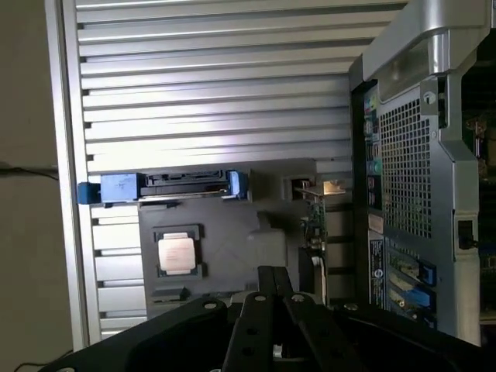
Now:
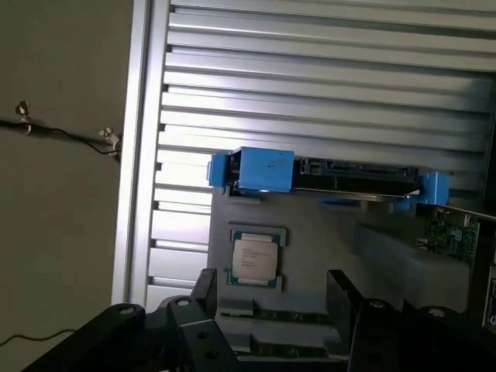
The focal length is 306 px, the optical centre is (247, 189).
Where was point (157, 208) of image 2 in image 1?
[97, 223]
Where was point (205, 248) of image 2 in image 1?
[139, 251]
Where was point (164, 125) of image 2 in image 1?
[92, 155]
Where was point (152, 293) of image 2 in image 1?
[103, 294]
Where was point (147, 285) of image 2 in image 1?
[98, 288]
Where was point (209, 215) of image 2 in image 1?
[138, 223]
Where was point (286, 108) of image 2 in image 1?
[187, 127]
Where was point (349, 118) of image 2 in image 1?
[239, 127]
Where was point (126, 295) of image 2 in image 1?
[82, 300]
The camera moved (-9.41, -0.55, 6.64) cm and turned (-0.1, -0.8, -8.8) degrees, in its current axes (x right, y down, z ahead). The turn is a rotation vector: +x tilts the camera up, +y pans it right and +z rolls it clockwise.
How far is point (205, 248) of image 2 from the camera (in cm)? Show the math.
Same point in image 1: (139, 251)
Lens distortion: small
Without the rotation = (139, 251) rotated by (0.1, 0.8, 8.8) degrees = (136, 233)
Parallax in x = 136 − 205 = -69 px
Pixels from centre = 136 − 247 = -111 px
Depth = (focal length × move right − pixels from centre × move ahead) ÷ parallax = (306 × (-9.41) − (-111) × 6.64) ÷ (-69) = (-2879.46 − (-737.04)) ÷ (-69) = -2142.42 ÷ (-69) = 31.0 cm
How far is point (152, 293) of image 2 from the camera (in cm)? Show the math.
Same point in image 1: (103, 294)
Lens distortion: small
Without the rotation = (103, 294) rotated by (0.1, 0.8, 8.8) degrees = (94, 270)
Parallax in x = 94 − 152 = -58 px
Pixels from centre = 94 − 247 = -153 px
Depth = (focal length × move right − pixels from centre × move ahead) ÷ parallax = (306 × (-9.41) − (-153) × 6.64) ÷ (-58) = (-2879.46 − (-1015.92)) ÷ (-58) = -1863.54 ÷ (-58) = 32.1 cm
